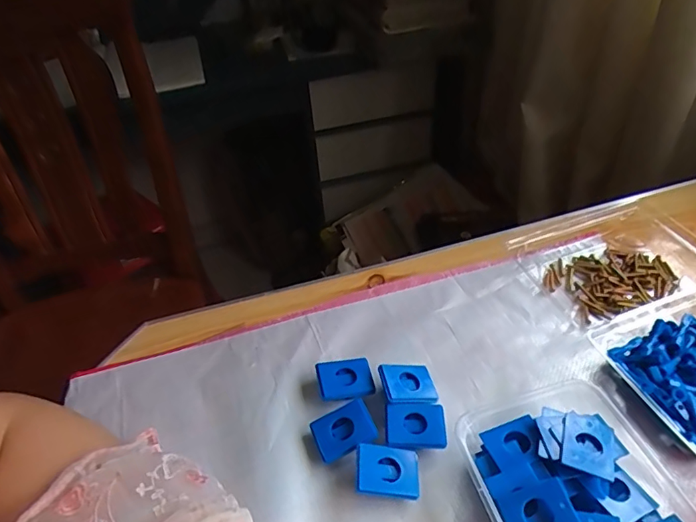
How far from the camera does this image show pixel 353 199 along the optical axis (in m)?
1.343

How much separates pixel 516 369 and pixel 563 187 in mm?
559

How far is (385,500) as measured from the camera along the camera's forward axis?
34.4 centimetres

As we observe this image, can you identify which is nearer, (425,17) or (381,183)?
(425,17)

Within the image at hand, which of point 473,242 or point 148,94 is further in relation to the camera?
point 148,94

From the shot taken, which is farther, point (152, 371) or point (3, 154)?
point (3, 154)

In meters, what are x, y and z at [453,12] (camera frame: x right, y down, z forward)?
(0.216, -0.509, 1.021)

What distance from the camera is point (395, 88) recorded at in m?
1.135

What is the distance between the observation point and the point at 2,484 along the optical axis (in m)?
0.315

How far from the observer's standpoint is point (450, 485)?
0.350 meters

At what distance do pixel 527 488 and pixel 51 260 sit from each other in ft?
3.245

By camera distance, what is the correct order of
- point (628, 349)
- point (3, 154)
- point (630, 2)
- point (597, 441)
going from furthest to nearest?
point (3, 154) > point (630, 2) > point (628, 349) > point (597, 441)

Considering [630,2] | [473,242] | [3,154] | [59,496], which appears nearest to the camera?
[59,496]

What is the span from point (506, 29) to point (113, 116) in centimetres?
84.0

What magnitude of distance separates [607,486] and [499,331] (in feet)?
0.499

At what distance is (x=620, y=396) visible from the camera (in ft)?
1.310

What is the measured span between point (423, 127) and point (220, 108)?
496 mm

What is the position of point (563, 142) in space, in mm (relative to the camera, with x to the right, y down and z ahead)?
(369, -203, 854)

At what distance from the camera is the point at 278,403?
40.3 cm

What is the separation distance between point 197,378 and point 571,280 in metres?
0.359

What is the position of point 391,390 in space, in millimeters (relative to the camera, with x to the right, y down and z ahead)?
(33, 100, 385)

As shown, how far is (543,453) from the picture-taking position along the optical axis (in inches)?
13.18

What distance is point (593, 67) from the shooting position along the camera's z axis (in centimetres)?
78.4
